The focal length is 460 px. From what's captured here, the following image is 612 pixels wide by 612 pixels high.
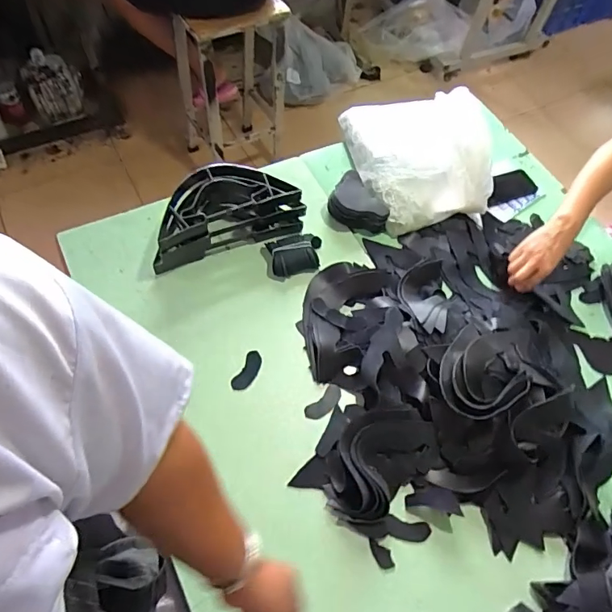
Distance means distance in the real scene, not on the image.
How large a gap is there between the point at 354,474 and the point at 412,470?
0.107 meters

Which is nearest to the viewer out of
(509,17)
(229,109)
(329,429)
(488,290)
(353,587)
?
(353,587)

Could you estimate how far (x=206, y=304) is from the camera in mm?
822

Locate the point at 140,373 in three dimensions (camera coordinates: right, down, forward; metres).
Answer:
(-0.108, 0.044, 0.302)

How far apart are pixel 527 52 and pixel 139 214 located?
7.893 feet

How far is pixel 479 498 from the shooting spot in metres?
0.717

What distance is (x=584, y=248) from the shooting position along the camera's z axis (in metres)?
0.988

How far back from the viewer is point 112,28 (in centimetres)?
150.3

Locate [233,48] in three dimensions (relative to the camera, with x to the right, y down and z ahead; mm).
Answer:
(-302, -1077, 1936)

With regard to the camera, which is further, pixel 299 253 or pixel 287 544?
pixel 299 253

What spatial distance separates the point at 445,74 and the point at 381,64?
0.364 metres

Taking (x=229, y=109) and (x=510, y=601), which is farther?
(x=229, y=109)

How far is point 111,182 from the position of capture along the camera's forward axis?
1802 mm

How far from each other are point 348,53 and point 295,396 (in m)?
1.845

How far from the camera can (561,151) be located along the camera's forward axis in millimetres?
2335

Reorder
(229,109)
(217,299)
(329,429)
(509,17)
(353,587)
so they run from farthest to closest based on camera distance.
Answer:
(509,17)
(229,109)
(217,299)
(329,429)
(353,587)

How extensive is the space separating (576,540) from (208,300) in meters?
0.696

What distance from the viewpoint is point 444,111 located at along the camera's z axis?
1139 mm

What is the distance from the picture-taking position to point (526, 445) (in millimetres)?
719

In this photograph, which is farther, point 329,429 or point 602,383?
point 602,383

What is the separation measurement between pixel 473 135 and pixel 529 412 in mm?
771

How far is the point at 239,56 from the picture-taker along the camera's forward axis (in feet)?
6.535

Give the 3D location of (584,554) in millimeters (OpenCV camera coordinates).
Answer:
(419, 373, 696)
